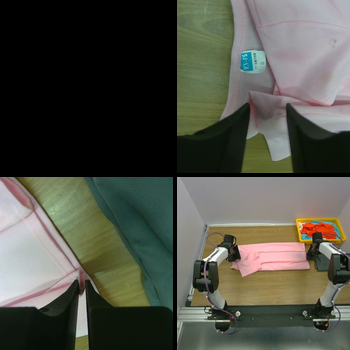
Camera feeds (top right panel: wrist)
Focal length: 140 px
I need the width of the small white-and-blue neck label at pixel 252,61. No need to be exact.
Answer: 3 cm
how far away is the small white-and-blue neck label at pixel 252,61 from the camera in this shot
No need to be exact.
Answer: 16 cm
